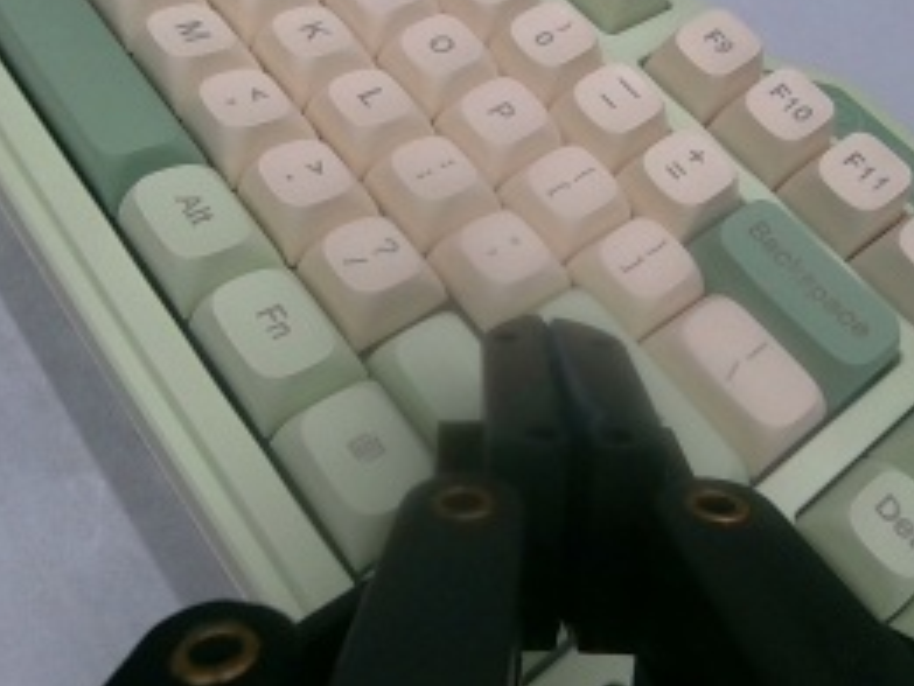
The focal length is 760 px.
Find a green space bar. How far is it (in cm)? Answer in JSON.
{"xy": [103, 110], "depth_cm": 12.3}
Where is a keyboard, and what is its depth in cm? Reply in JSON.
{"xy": [341, 148], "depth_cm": 13.2}
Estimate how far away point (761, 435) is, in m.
0.11
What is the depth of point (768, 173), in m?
0.14
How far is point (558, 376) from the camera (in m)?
0.09
